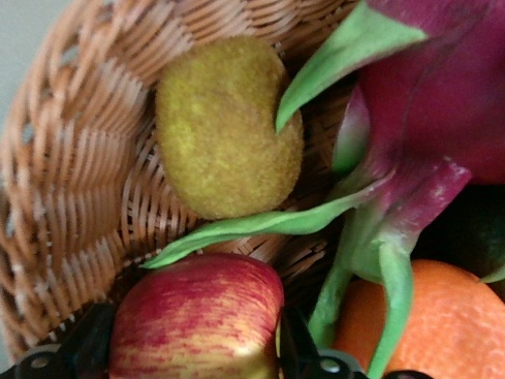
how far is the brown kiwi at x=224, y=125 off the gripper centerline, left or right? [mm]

About 12 mm to the right, I think.

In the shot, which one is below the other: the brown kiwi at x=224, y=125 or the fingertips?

The fingertips appear below the brown kiwi at x=224, y=125 in the shot.

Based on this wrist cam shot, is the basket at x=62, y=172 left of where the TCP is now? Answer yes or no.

Yes

